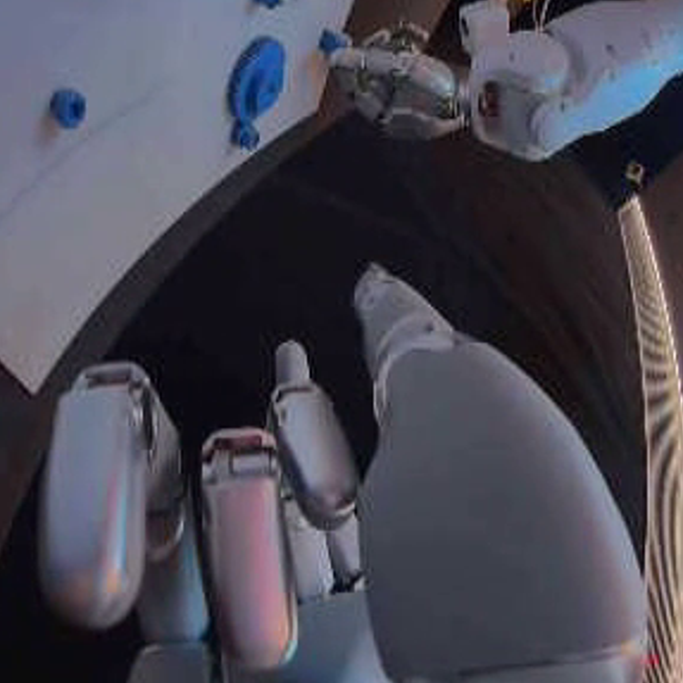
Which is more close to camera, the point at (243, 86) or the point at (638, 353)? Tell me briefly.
Going with the point at (243, 86).

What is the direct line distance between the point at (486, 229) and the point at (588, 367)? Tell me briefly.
Around 24.3 inches.

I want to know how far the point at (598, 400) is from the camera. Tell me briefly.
Somewhere near 39.3 inches.

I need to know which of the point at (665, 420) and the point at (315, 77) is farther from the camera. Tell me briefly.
That's the point at (665, 420).

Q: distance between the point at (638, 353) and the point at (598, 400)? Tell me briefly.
That's roughly 27.6 inches.

